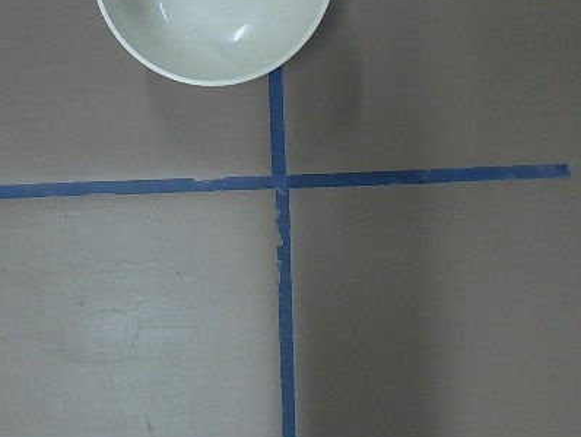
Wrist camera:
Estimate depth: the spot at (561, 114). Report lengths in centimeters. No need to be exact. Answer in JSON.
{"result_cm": 50}

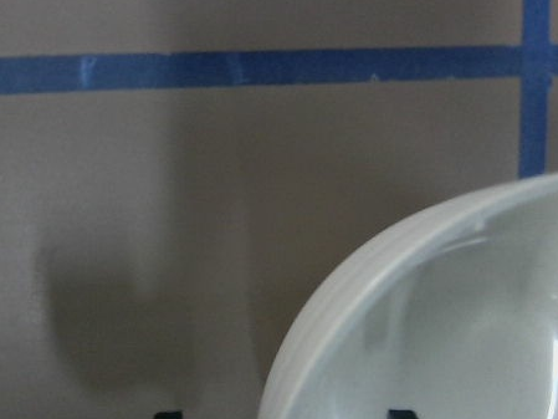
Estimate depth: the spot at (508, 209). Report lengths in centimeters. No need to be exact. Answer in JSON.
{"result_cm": 18}

